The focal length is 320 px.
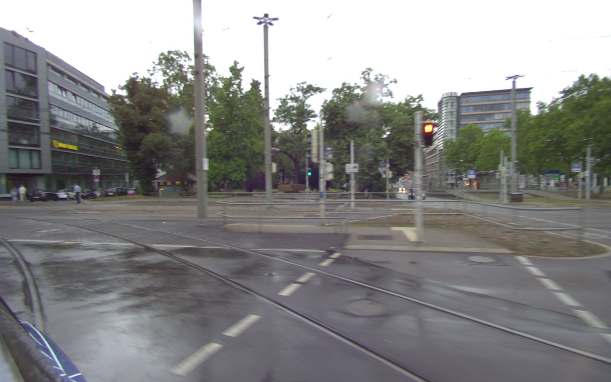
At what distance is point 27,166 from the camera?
40159 mm

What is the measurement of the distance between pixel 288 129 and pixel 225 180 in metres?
9.77

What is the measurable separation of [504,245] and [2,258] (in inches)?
461

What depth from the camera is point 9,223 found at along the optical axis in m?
14.8

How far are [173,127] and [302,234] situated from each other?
33.6 meters

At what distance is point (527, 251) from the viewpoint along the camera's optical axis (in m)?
6.98

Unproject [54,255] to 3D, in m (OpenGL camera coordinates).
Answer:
(-5.77, -1.48, -7.44)

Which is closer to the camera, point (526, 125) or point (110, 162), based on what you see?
point (526, 125)

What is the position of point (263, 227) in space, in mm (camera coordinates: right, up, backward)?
(-1399, -1371, -11915)

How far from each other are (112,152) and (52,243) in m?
63.6

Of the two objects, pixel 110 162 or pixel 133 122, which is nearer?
pixel 133 122

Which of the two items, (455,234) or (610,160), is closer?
(455,234)

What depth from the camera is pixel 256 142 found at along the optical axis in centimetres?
3393

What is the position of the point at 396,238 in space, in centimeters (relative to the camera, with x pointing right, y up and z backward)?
(268, -131, -887)

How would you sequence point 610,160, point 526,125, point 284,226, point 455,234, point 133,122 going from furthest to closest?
point 526,125 → point 610,160 → point 133,122 → point 284,226 → point 455,234

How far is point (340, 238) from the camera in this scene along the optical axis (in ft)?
29.3

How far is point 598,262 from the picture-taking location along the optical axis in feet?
19.9

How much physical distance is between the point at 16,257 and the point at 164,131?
3508 centimetres

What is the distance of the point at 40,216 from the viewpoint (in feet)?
61.8

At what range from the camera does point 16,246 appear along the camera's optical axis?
345 inches

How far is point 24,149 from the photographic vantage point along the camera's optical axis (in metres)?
39.6

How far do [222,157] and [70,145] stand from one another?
101 ft

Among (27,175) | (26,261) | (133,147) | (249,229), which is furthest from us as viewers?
(27,175)
